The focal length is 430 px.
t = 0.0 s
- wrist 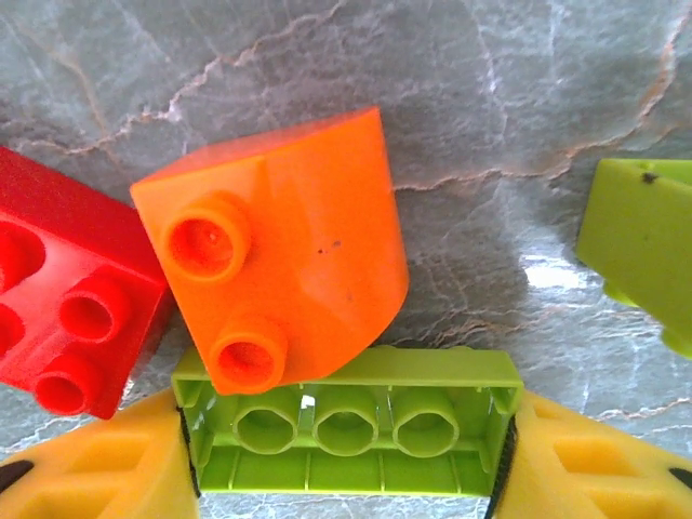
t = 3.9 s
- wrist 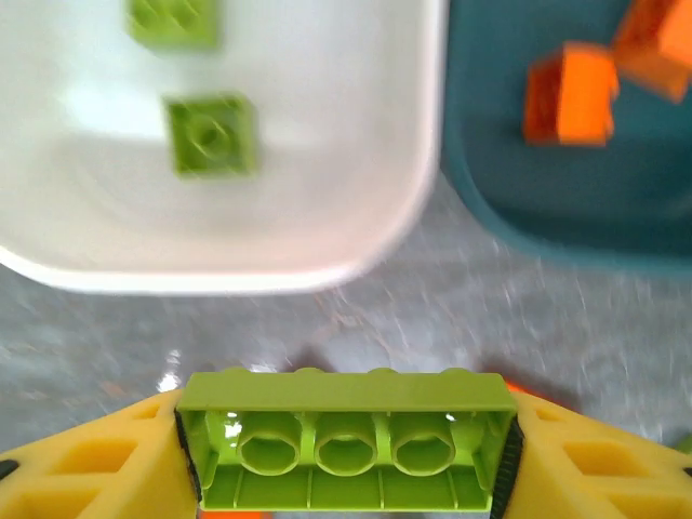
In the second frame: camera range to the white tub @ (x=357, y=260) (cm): 14.1
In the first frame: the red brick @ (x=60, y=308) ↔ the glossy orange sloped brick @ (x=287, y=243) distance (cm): 3.7
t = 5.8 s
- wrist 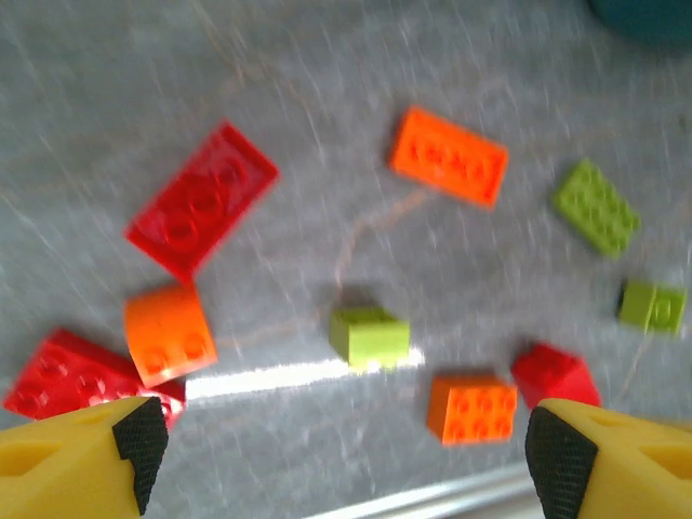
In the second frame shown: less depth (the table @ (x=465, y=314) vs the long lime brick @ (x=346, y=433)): long lime brick
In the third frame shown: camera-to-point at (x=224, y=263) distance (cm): 20.7
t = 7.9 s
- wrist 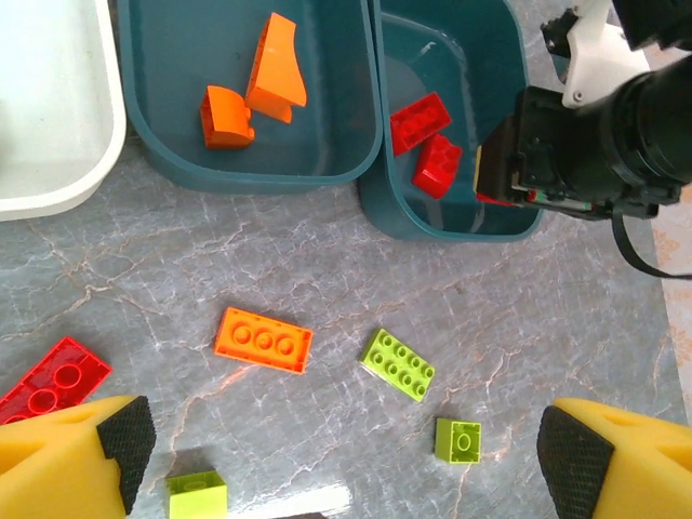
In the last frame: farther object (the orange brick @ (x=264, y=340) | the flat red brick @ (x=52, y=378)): orange brick
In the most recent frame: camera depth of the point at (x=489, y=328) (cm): 40.6
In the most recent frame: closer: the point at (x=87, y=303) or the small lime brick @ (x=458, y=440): point at (x=87, y=303)
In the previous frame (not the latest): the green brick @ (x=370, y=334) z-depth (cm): 20.2
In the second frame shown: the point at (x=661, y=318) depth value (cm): 21.7
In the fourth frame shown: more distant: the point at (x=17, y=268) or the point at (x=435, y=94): point at (x=435, y=94)
